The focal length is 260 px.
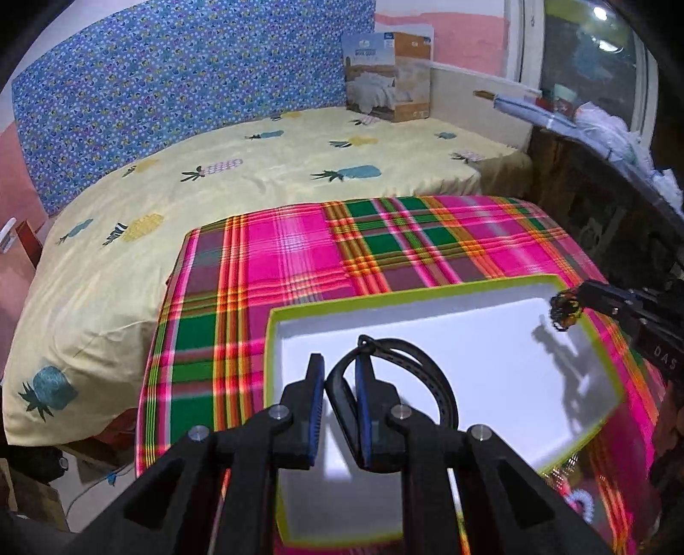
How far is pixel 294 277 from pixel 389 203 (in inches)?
7.01

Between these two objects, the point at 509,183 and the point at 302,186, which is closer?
the point at 302,186

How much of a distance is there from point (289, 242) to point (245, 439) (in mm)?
239

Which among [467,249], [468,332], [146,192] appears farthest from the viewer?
[146,192]

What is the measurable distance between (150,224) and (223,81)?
2.935 feet

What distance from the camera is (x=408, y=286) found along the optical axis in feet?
0.78

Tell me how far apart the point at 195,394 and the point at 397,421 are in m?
0.16

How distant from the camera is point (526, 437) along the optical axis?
0.435 ft

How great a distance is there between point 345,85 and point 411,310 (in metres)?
1.55

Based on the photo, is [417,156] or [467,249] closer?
[467,249]

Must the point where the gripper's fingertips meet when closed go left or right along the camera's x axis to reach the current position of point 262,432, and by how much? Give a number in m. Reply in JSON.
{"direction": "left", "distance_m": 0.021}

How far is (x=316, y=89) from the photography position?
110.9cm

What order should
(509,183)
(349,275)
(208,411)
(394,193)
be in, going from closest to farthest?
(208,411), (349,275), (394,193), (509,183)

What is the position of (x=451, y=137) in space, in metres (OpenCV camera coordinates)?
(0.514, -0.705, 0.959)

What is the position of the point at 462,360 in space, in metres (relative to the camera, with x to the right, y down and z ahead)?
(0.095, 0.052, 0.181)

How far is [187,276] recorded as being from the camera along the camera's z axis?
0.24 m

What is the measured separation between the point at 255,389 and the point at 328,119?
126.4cm

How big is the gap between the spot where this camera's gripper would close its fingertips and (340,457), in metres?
0.07

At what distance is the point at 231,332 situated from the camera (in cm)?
20.0

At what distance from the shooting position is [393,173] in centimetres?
59.0

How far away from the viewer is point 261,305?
8.69 inches

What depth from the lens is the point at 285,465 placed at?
0.197ft

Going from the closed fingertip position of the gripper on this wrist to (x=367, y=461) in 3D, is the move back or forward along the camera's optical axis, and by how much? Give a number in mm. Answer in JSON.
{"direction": "back", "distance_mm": 69}

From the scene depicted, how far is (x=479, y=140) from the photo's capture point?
0.94m

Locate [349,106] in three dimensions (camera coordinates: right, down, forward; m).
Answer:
(0.065, -1.094, 1.252)

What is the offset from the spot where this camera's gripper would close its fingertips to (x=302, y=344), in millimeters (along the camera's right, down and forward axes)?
(-27, 4, 62)

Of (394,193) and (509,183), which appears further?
(509,183)
